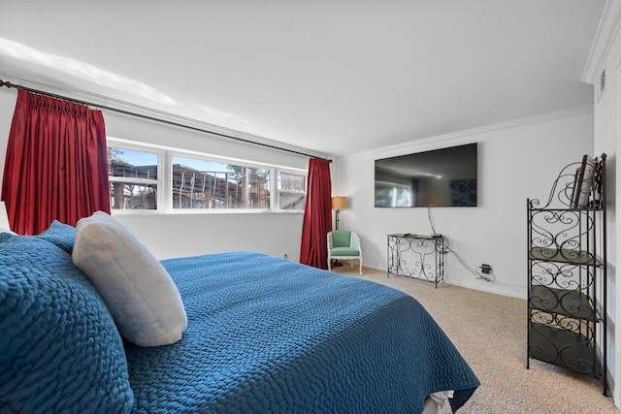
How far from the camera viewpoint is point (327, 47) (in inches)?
69.1

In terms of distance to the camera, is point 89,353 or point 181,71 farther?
point 181,71

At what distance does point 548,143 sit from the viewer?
117 inches

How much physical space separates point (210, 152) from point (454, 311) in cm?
354

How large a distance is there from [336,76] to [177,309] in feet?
6.77

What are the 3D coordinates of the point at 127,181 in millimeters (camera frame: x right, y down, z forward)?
(-2101, -290, 2867)

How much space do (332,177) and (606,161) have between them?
376 centimetres

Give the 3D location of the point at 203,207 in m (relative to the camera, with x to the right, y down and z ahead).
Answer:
(-1.51, 0.00, 3.51)

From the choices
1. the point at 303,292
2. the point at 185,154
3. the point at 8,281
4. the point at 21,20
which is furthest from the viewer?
the point at 185,154

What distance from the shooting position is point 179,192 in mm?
3287

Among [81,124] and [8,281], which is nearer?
[8,281]

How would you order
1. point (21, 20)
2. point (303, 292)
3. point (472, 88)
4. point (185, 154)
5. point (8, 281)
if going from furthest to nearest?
point (185, 154) > point (472, 88) > point (21, 20) > point (303, 292) > point (8, 281)

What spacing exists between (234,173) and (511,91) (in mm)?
3498

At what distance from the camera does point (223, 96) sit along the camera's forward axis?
97.3 inches

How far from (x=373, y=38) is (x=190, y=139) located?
2493 mm

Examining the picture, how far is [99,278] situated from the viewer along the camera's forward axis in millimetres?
683

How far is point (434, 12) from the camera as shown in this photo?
1458 mm

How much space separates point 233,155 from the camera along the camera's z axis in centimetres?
363

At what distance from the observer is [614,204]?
153 centimetres

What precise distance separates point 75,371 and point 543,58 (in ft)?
9.78

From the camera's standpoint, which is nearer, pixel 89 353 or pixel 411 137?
pixel 89 353

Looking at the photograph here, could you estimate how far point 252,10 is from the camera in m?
1.45

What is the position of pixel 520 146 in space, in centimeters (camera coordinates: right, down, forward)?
(265, -76, 314)
